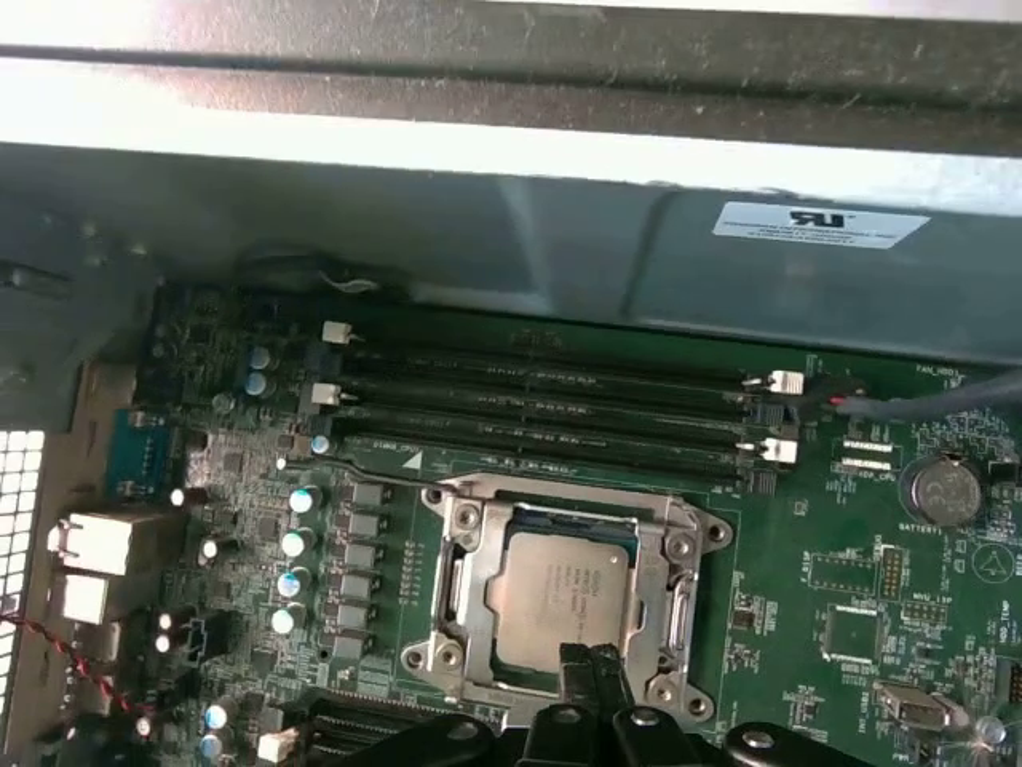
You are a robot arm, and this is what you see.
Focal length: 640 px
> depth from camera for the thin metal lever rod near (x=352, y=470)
I'd say 21.5 centimetres.
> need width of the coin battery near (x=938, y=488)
About 2.1 centimetres, judging by the image.
